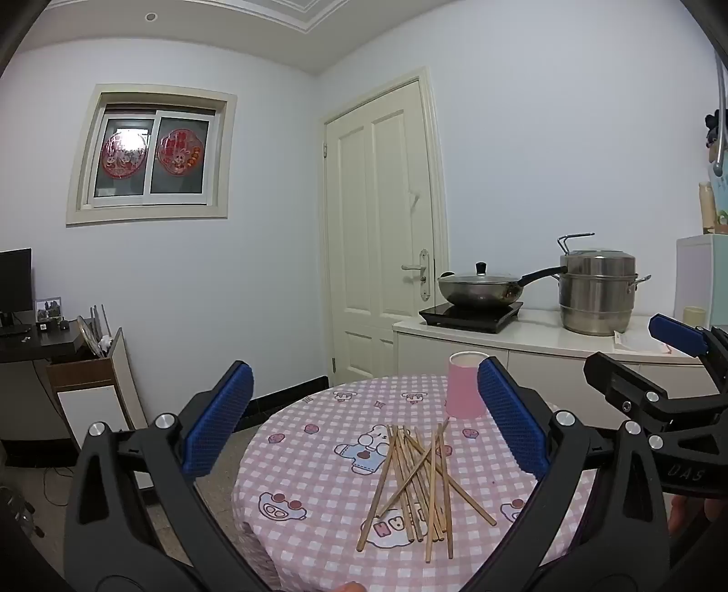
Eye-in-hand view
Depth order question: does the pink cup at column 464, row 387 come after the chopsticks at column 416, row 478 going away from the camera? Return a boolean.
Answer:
True
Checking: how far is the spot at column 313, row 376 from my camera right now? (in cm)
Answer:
197.9 cm.
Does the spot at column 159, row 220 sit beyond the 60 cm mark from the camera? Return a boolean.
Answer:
True
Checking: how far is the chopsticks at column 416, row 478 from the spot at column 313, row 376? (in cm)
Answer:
179.2 cm.
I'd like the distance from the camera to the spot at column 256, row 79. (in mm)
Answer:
1521 mm.
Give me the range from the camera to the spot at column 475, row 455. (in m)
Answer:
0.338 m.
